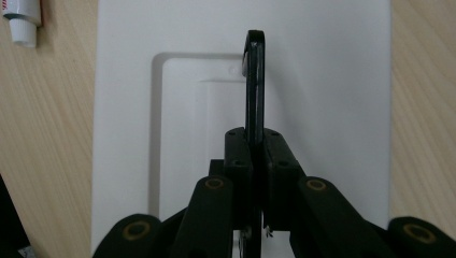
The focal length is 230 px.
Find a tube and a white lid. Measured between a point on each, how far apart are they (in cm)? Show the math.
Tube: pixel (16, 11), depth ~ 16.8 cm
White lid: pixel (23, 28), depth ~ 17.2 cm
Offset in the image plane ~ 1.0 cm
Depth offset = 17.2 - 16.8 = 0.4 cm
Total distance = sqrt(offset in the image plane**2 + depth offset**2) = sqrt(1.0**2 + 0.4**2) = 1.1 cm
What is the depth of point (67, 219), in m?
0.189
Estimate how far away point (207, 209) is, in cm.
6.1
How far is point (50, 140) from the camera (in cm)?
18.8
